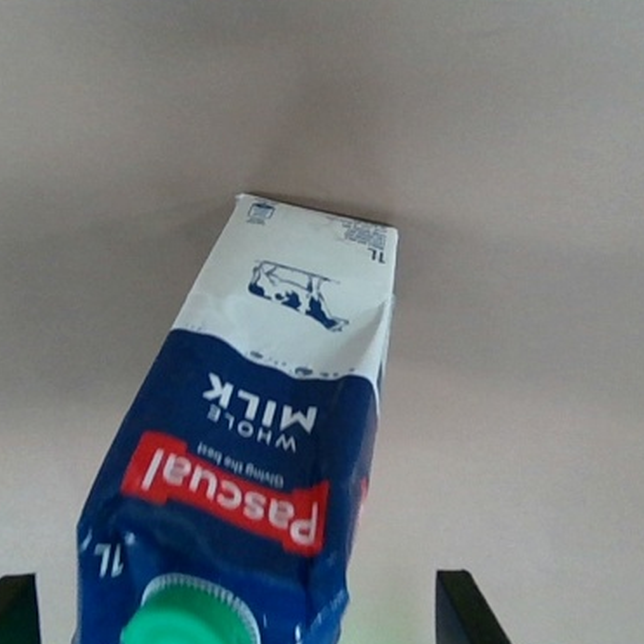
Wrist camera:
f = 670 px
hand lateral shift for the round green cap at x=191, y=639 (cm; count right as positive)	-1.0
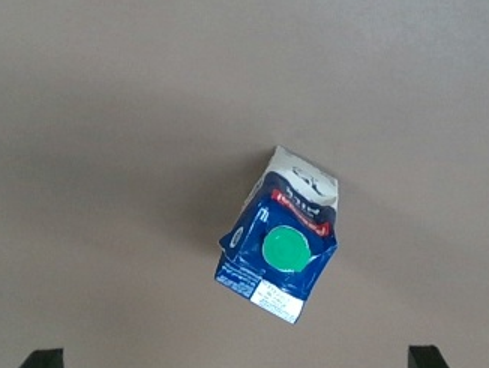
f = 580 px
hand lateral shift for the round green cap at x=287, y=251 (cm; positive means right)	+2.2
